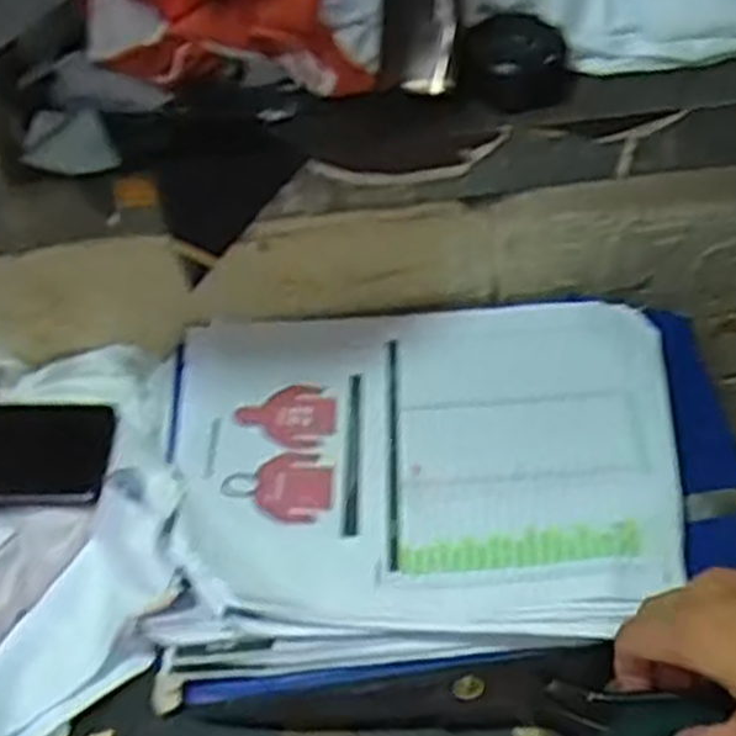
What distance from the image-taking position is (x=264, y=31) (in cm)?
53.4

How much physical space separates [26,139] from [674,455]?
0.40 meters

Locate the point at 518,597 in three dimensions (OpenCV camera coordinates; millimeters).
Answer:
(80, 122, 499)

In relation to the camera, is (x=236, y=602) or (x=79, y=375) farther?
(x=79, y=375)

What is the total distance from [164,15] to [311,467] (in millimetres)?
265

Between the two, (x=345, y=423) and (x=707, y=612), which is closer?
(x=707, y=612)

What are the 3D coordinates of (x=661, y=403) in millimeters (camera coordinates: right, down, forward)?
(178, 22, 569)

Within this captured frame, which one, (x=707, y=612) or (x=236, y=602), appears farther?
(x=236, y=602)

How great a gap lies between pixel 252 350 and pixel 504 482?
0.623ft

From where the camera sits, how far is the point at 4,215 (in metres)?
0.55

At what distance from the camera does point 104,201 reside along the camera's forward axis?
1.793 feet

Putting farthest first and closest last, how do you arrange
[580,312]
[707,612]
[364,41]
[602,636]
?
[580,312] → [364,41] → [602,636] → [707,612]

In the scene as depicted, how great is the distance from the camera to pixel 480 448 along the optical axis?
0.56 meters

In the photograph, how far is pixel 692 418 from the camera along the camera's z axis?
58.4 centimetres

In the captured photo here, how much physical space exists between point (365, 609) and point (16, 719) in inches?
7.63

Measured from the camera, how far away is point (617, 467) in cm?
54.1

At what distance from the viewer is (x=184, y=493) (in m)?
0.55

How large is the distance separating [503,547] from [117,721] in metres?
0.23

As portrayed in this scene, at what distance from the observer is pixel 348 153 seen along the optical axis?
0.55 m

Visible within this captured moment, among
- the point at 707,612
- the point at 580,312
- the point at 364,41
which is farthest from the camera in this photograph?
the point at 580,312

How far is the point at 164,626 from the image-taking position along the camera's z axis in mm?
514

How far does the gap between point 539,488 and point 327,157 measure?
0.22 metres

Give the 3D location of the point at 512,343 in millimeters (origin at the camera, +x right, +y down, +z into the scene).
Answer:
(93, -16, 614)
